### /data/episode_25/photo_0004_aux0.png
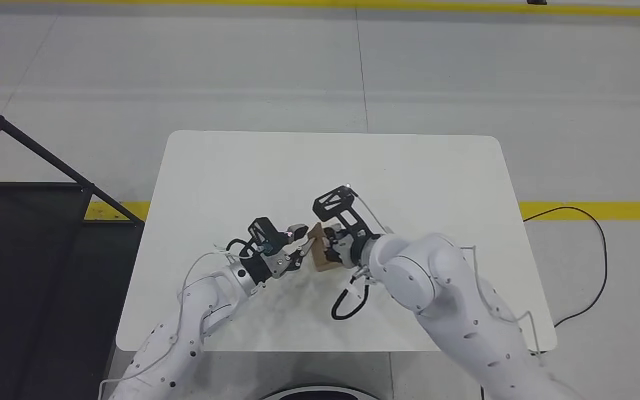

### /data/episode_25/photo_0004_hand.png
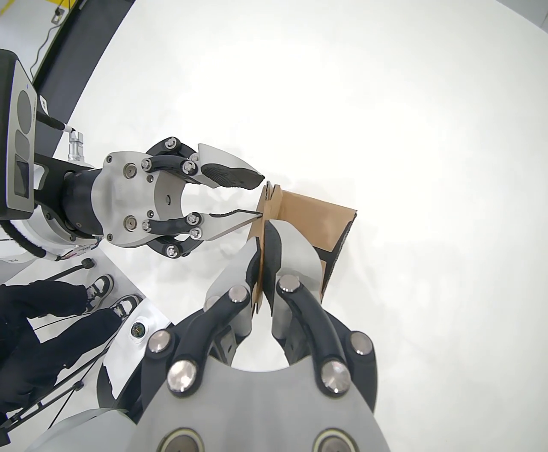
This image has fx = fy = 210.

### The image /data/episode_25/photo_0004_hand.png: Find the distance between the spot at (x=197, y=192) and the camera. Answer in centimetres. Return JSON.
{"value_cm": 30.1}

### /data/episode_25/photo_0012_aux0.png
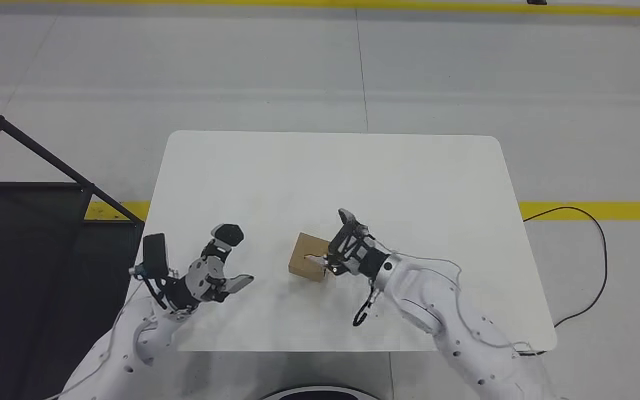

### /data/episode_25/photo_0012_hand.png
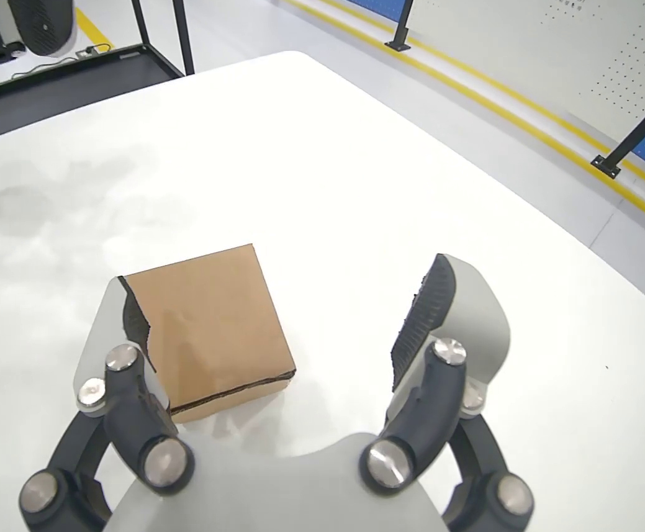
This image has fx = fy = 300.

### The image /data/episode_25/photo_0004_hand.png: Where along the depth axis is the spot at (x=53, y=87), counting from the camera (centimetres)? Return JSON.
{"value_cm": 63.6}

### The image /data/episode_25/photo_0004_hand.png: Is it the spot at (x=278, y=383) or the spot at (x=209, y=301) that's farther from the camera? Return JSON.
{"value": "spot at (x=209, y=301)"}

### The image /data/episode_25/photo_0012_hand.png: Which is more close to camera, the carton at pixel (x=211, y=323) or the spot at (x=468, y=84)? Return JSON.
{"value": "carton at pixel (x=211, y=323)"}

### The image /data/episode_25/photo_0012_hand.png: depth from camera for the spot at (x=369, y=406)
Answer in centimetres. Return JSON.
{"value_cm": 24.6}

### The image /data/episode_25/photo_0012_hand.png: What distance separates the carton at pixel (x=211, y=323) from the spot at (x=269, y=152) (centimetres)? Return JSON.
{"value_cm": 27.6}

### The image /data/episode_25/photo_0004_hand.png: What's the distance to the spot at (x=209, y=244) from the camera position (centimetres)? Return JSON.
{"value_cm": 29.5}

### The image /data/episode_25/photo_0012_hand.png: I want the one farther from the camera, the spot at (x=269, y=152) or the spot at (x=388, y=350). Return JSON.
{"value": "spot at (x=269, y=152)"}

